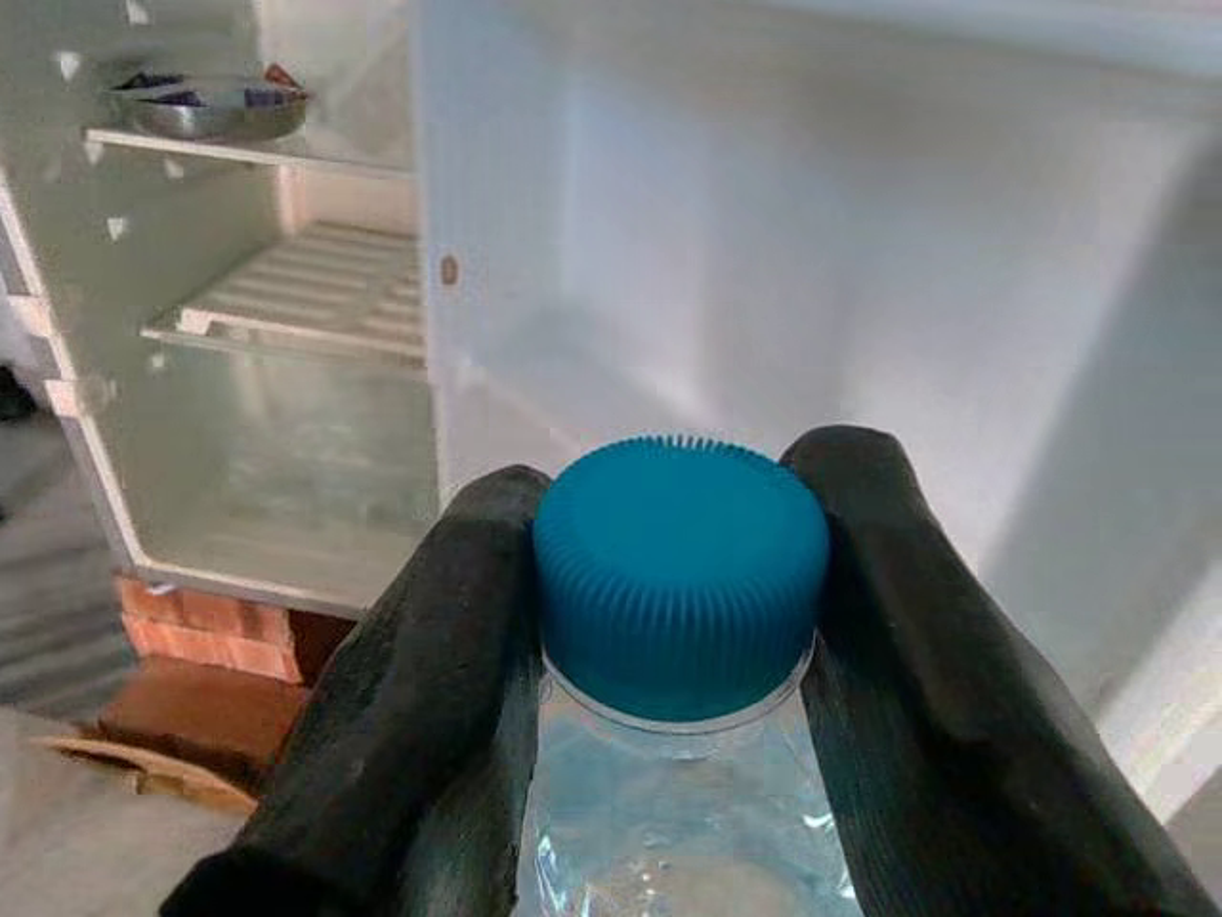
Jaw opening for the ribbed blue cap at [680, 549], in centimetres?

2.7

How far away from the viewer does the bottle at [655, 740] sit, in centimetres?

7.6

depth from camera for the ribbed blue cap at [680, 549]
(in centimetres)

7.3

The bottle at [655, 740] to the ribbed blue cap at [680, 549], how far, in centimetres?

2.0

